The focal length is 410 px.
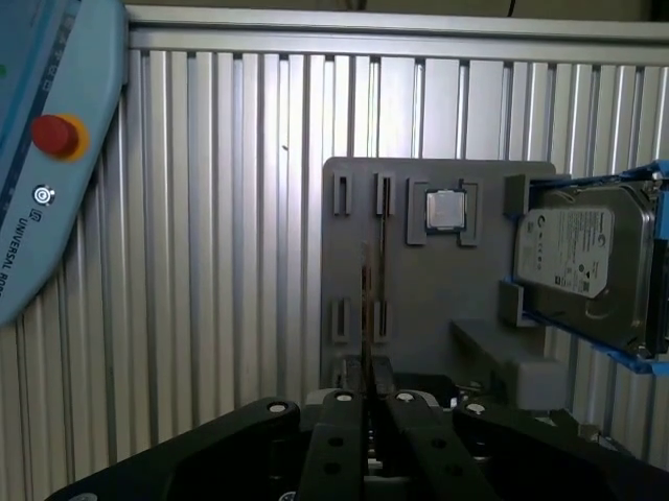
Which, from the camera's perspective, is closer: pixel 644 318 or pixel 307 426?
pixel 307 426

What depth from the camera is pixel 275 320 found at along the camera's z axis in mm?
378

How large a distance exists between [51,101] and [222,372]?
0.873 ft

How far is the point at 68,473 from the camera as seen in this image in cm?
39.0

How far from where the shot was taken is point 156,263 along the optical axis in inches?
14.57

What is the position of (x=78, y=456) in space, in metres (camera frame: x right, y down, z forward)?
(-0.244, 0.192, 0.388)

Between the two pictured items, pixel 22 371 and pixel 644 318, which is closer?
pixel 644 318

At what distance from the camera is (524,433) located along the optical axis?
9.2 centimetres

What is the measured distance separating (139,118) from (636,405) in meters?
0.534

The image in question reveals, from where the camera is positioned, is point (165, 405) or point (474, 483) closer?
point (474, 483)

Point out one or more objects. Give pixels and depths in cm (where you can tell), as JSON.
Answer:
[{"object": "teach pendant", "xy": [42, 157], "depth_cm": 32.6}, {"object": "ribbed metal table", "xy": [210, 262], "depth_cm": 37.1}, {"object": "grey fixture tray", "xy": [418, 303], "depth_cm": 37.2}, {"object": "ram", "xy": [365, 303]}]

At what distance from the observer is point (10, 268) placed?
0.335 m

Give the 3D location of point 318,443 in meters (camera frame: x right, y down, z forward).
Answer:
(-0.004, 0.040, 0.087)

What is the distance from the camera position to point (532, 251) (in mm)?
334

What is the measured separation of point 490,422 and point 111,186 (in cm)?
36.8

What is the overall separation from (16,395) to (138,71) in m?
0.317

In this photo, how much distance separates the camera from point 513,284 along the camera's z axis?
0.349 m

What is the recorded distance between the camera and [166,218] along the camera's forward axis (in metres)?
0.366
